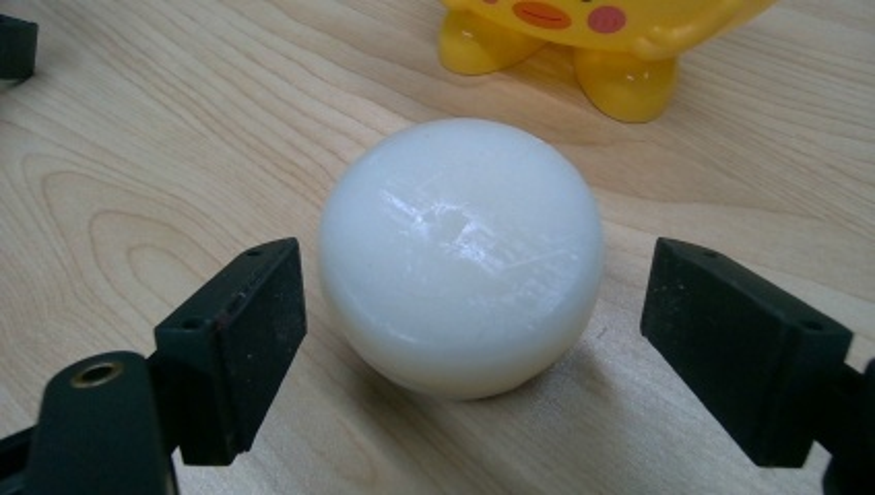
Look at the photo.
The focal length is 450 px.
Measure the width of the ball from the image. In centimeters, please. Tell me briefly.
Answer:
About 6.0 cm across.
